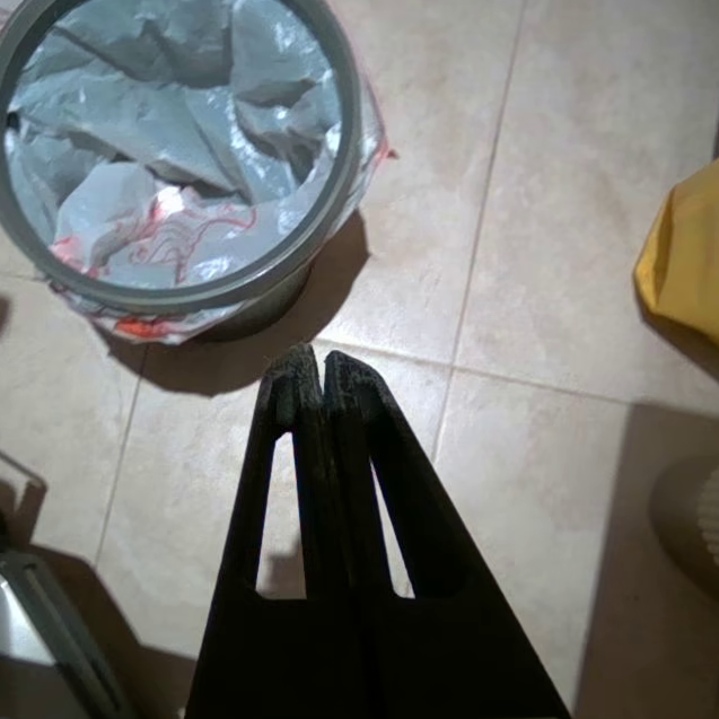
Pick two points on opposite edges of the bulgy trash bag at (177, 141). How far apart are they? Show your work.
Real size ~ 23.0 cm
Opposite edges: (6, 141), (340, 141)
Apparent size = 340 - 6 = 334 px
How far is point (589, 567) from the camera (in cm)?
69.6
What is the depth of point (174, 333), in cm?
49.9
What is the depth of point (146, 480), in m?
0.734
